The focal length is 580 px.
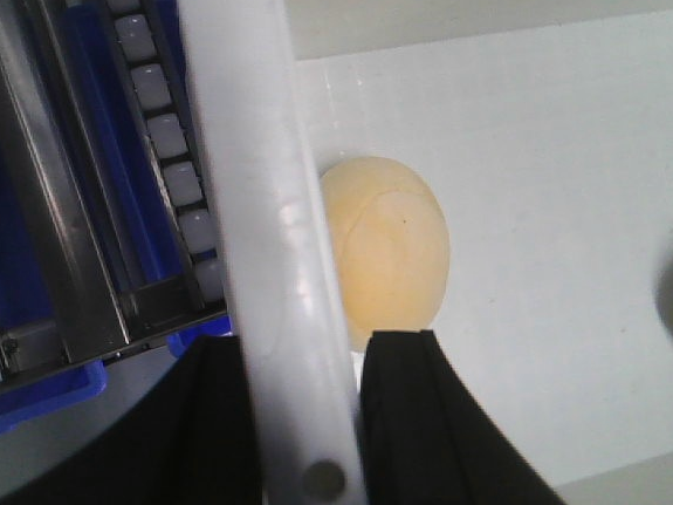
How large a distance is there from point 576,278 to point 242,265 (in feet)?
0.991

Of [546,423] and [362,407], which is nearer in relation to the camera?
[362,407]

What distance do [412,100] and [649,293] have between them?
0.183m

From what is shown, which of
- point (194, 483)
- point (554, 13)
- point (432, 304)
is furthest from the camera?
point (554, 13)

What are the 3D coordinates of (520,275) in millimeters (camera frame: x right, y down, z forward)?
(104, 13, 334)

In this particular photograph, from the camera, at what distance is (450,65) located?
32.7cm

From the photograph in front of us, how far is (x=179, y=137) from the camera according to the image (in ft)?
1.226

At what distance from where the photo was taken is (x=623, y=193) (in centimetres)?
35.5

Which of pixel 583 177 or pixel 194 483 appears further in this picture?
pixel 583 177

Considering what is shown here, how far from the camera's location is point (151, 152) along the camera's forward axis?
1.206ft

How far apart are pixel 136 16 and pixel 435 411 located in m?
0.368

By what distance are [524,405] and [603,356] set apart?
0.056 m

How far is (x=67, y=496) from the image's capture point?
6.5 centimetres

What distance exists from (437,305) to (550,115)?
0.151 metres

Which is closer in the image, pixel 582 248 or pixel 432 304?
pixel 432 304

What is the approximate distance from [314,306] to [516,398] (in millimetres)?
281

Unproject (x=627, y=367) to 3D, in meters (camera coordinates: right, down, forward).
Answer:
(0.169, 0.066, 0.348)

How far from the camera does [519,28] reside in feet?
1.102

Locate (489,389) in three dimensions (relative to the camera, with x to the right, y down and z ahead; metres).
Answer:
(0.085, 0.076, 0.329)

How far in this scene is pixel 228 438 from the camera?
0.267ft

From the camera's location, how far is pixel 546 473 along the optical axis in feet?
1.104

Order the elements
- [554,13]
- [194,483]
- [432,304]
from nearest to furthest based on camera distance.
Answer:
[194,483], [432,304], [554,13]

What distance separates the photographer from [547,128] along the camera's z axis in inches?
13.51
